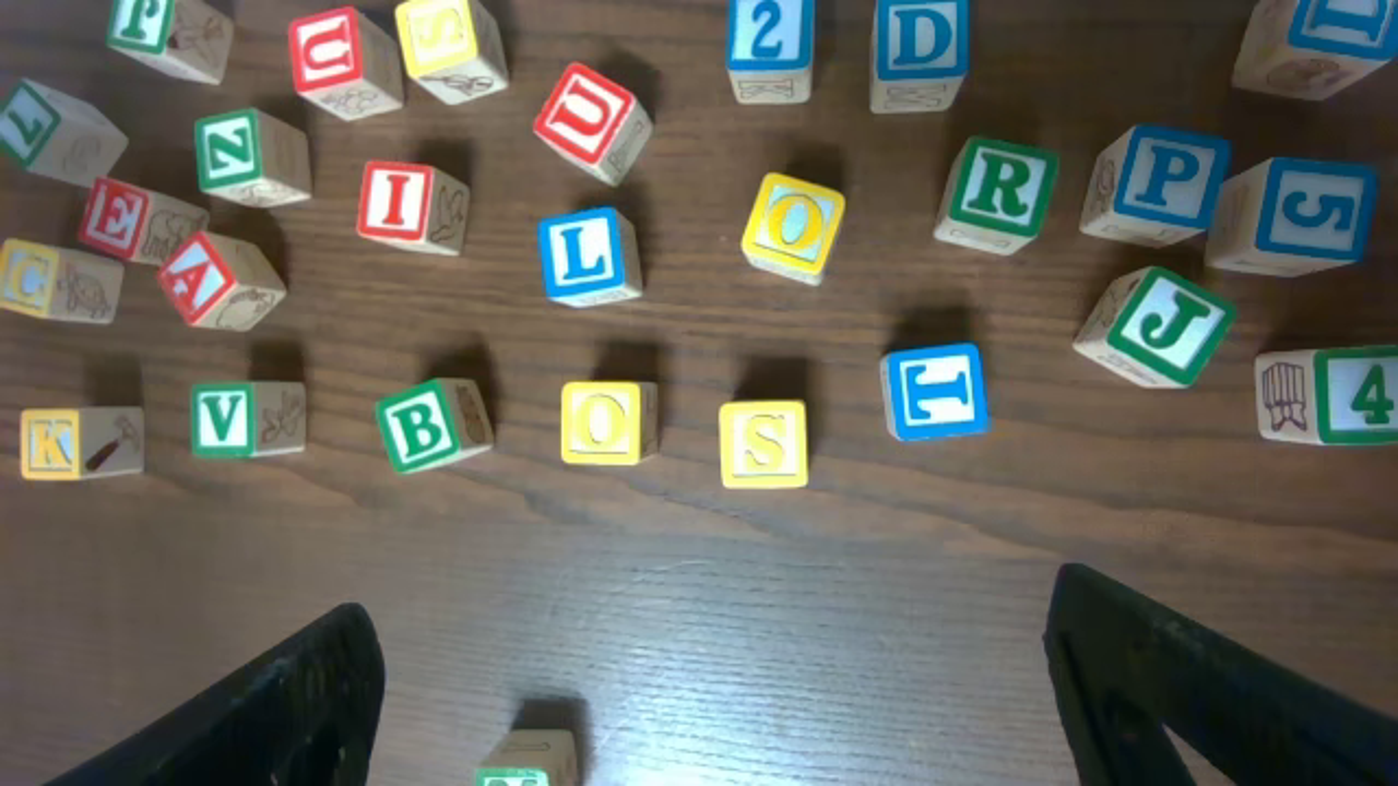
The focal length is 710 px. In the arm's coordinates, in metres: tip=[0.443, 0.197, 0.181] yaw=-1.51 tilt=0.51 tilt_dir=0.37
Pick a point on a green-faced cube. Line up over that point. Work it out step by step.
Green-faced cube: at (1152, 335)
Going straight down, the gripper lands at: (775, 507)
Error right in the picture ~ 0.124 m
Error up in the picture ~ 0.062 m
Picture right, in the arm's axes = (cos(yaw), sin(yaw)) = (cos(-1.51), sin(-1.51)) = (0.061, -0.998)
Picture up, in the arm's axes = (-sin(yaw), cos(yaw)) = (0.998, 0.061)
Move = error right * picture right + error up * picture up = 0.124 * (0.061, -0.998) + 0.062 * (0.998, 0.061) = (0.069, -0.120) m
New position = tip + move = (0.443, 0.197) + (0.069, -0.120) = (0.512, 0.077) m
Length of the move = sqrt(0.069**2 + (-0.120)**2) = 0.138 m
Already lined up (within 0.02 m)? 0.138 >= 0.02, so no
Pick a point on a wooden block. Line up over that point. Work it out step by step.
Wooden block: at (60, 140)
Going straight down, the gripper lands at: (775, 507)
Error right in the picture ~ -0.309 m
Error up in the picture ~ 0.154 m
Picture right, in the arm's axes = (cos(yaw), sin(yaw)) = (cos(-1.51), sin(-1.51)) = (0.061, -0.998)
Picture up, in the arm's axes = (-sin(yaw), cos(yaw)) = (0.998, 0.061)
Move = error right * picture right + error up * picture up = -0.309 * (0.061, -0.998) + 0.154 * (0.998, 0.061) = (0.135, 0.318) m
New position = tip + move = (0.443, 0.197) + (0.135, 0.318) = (0.578, 0.515) m
Length of the move = sqrt(0.135**2 + 0.318**2) = 0.345 m
Already lined up (within 0.02 m)? 0.345 >= 0.02, so no
